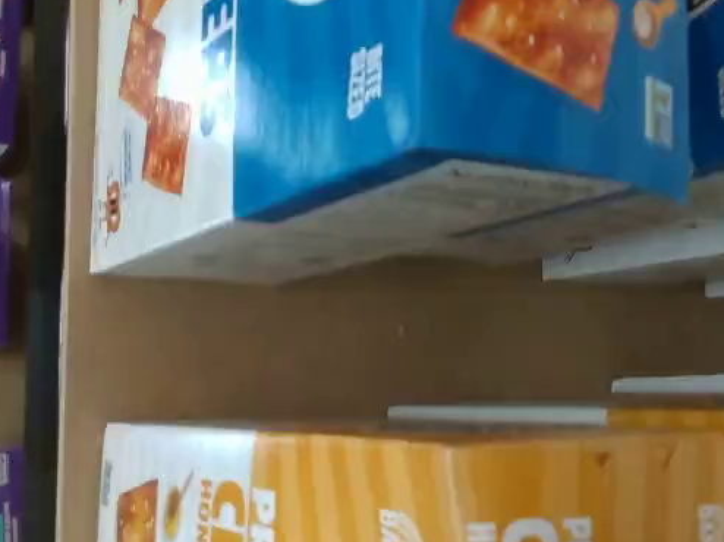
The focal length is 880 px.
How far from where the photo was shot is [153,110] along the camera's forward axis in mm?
275

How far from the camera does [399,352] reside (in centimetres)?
39.6

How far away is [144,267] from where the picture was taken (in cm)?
30.6

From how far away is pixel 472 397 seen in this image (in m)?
0.415

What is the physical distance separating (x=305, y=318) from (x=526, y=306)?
0.412 ft

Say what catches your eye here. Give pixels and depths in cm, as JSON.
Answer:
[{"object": "blue box", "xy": [409, 49], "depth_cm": 15.7}]

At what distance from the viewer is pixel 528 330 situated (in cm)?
43.8

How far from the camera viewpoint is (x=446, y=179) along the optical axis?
175 mm

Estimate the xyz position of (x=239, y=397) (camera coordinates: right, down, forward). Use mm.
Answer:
(-49, 51, 354)

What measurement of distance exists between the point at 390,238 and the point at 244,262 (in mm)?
71

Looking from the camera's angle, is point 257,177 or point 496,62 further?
point 257,177

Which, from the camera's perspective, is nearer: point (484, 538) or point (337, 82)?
point (484, 538)

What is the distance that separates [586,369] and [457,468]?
1.075 feet

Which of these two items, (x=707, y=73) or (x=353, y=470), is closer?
(x=353, y=470)

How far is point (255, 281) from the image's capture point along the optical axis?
1.158ft

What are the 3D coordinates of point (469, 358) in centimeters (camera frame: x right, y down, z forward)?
(5.1, 4.1, 41.7)

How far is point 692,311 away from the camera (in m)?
0.501

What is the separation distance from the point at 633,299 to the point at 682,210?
0.173 m
